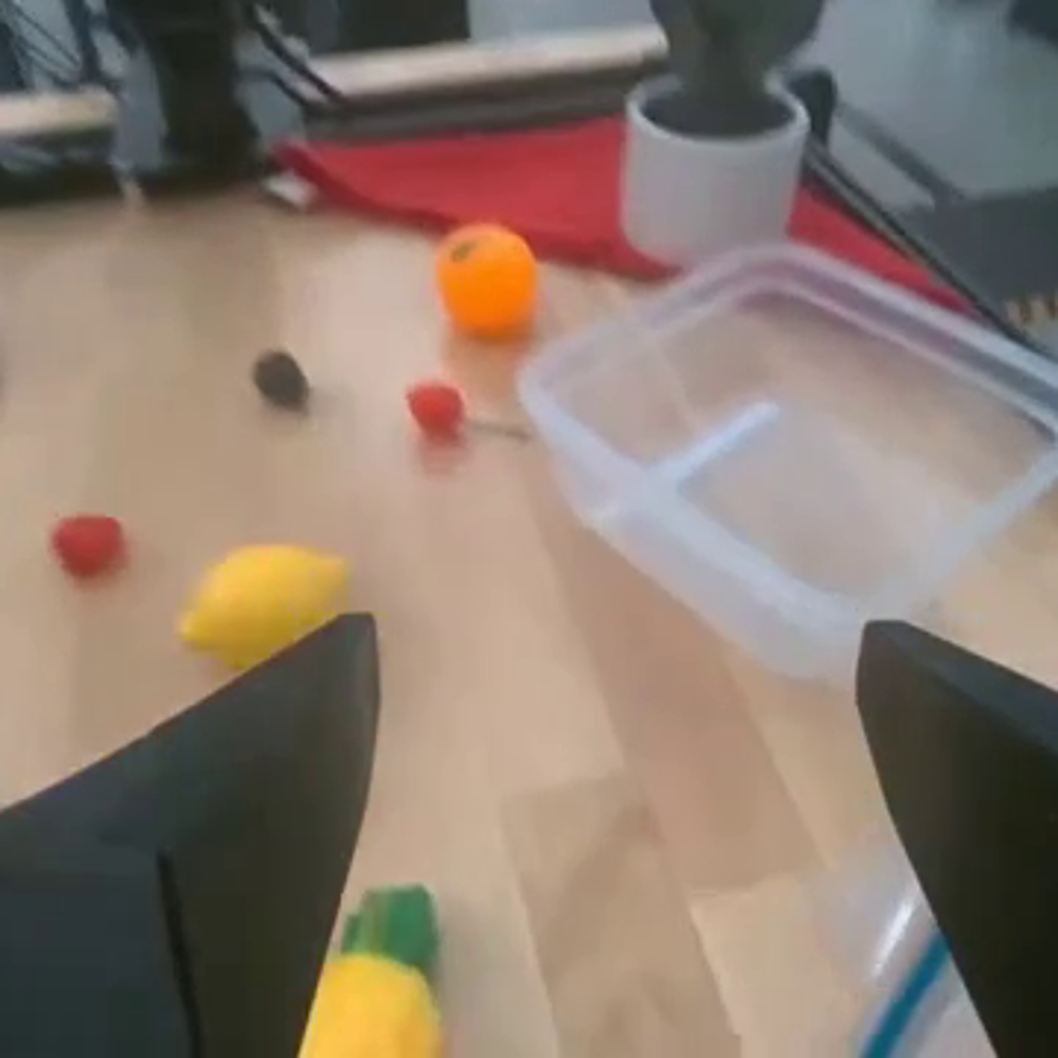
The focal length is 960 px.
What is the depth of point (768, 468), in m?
0.429
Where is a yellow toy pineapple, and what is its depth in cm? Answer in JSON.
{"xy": [374, 1003], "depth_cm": 23.6}
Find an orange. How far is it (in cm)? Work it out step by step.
Pixel: (486, 260)
Endpoints: (486, 224), (486, 336)
Apparent size = 336 - 224 = 112 px
Actual size ≈ 5.5 cm
Distance = focal length · actual size / apparent size = 960 · 5.5 / 112 = 47.1 cm
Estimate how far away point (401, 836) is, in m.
0.309
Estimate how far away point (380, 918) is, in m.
0.263
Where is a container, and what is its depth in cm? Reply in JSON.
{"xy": [806, 436], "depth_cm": 44.3}
